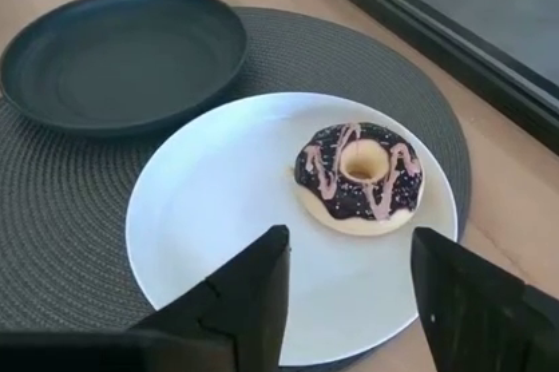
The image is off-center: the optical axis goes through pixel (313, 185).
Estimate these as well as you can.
Give me the signed offset of the donut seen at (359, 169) from the camera along each of the axes x right, y up, z forward, in cm.

[2.9, 1.0, 27.4]

